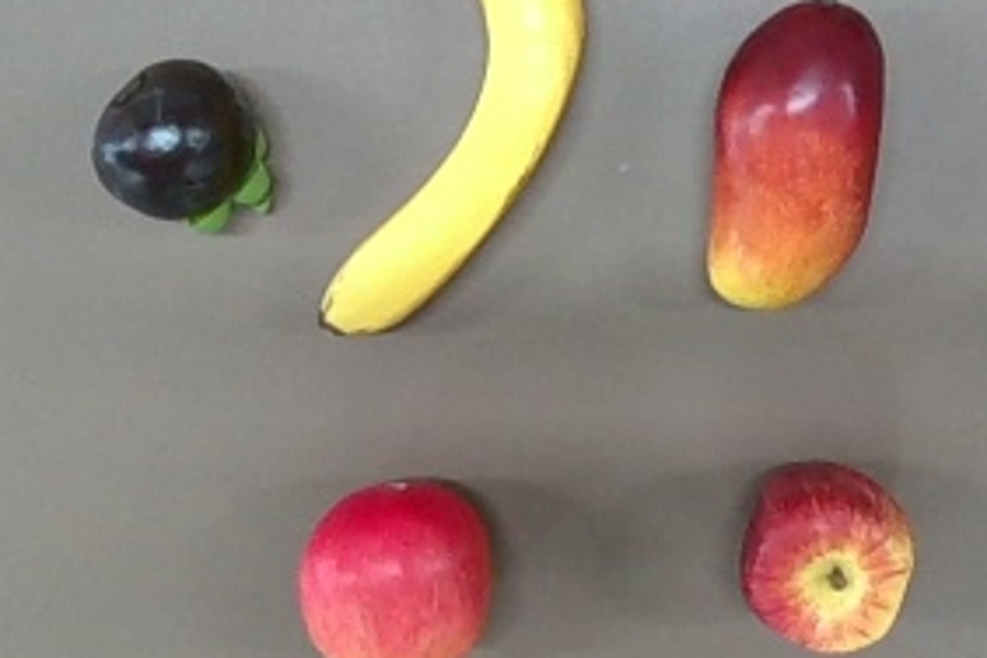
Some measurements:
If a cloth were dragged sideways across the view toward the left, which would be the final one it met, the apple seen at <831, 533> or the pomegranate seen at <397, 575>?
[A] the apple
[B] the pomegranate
B
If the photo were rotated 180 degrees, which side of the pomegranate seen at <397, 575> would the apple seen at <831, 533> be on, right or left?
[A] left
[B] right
A
